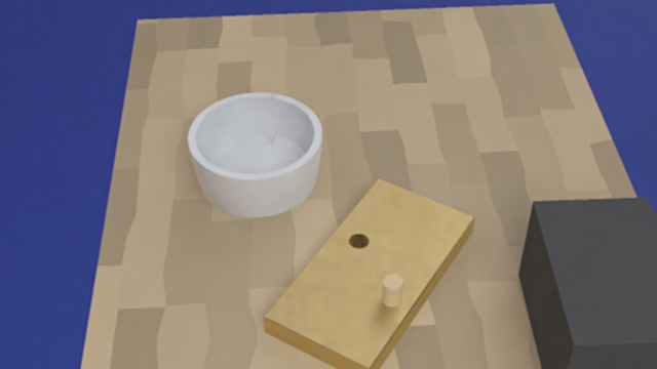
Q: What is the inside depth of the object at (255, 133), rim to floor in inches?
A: About 0.9in.
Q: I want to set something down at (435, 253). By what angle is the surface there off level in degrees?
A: About 0 deg.
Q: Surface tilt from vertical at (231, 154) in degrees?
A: About 90 deg.
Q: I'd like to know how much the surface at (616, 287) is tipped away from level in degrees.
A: About 0 deg.
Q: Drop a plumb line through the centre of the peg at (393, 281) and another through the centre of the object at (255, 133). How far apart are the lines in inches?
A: About 4.3in.
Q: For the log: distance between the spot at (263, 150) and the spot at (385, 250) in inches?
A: About 3.8in.
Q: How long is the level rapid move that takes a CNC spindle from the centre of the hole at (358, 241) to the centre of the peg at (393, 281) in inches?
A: About 1.5in.
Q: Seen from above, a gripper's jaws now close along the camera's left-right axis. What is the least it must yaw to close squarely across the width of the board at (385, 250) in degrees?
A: About 32 deg.
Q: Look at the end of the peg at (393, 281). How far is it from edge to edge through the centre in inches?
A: About 0.3in.
